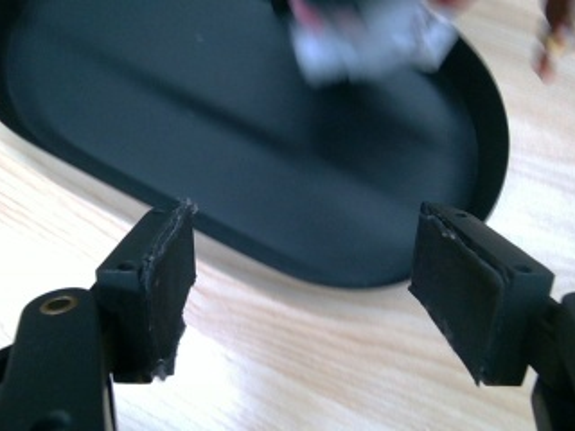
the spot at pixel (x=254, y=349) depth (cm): 20.5
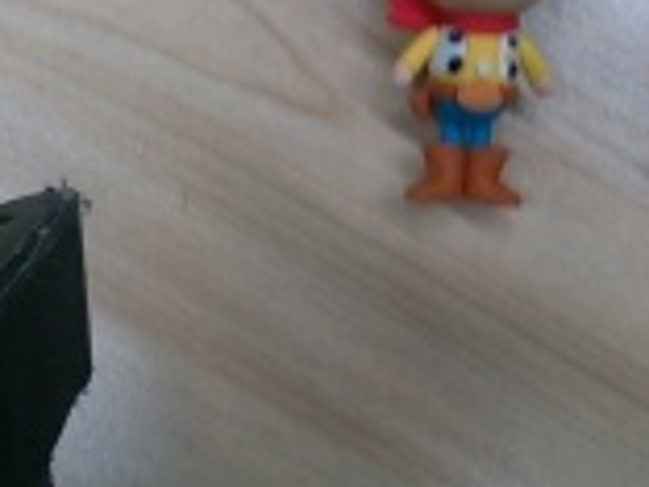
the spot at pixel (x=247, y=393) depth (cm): 13.4
